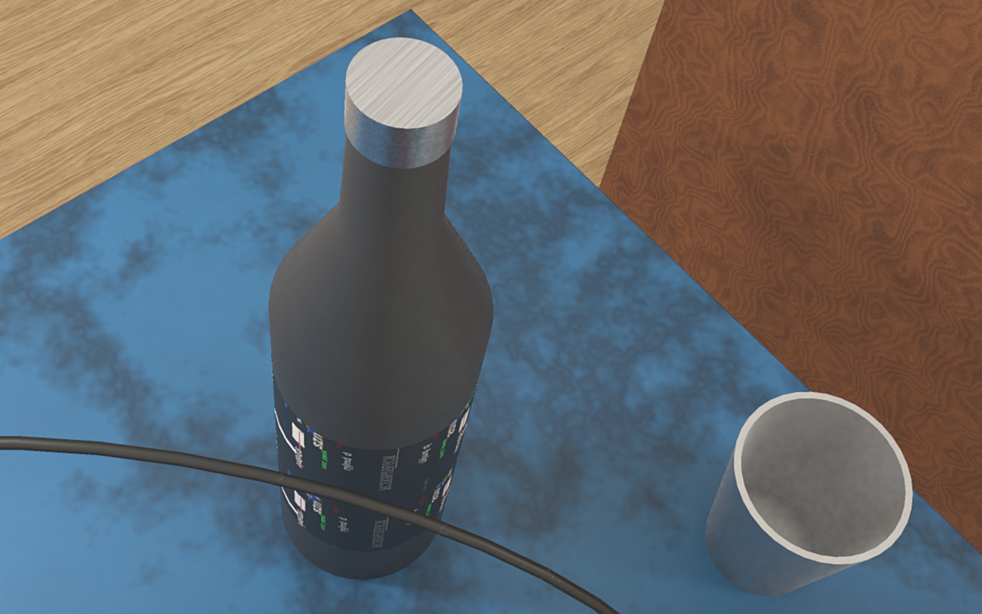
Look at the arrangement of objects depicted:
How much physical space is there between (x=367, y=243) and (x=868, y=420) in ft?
0.91

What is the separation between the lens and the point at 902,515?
509 mm

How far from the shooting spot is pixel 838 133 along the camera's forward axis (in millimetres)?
948

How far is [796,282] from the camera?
1088 mm

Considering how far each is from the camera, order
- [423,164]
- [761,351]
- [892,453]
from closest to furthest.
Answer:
1. [423,164]
2. [892,453]
3. [761,351]

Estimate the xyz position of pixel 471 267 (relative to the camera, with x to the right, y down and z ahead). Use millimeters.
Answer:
(-6, -13, 394)

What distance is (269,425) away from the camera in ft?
1.91

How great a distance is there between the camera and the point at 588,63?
166.9 centimetres

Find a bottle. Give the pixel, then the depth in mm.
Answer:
[380, 323], 371 mm

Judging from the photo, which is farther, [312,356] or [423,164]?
[312,356]

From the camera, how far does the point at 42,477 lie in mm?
556

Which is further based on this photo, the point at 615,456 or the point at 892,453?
the point at 615,456

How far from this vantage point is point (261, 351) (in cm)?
60.2

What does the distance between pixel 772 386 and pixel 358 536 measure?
0.24 metres

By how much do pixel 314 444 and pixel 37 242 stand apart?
26.2 centimetres

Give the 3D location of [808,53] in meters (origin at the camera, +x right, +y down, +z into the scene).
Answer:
(0.243, -0.193, 0.925)

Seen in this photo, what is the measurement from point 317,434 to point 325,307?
0.07m

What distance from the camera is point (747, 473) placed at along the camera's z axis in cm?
57.6
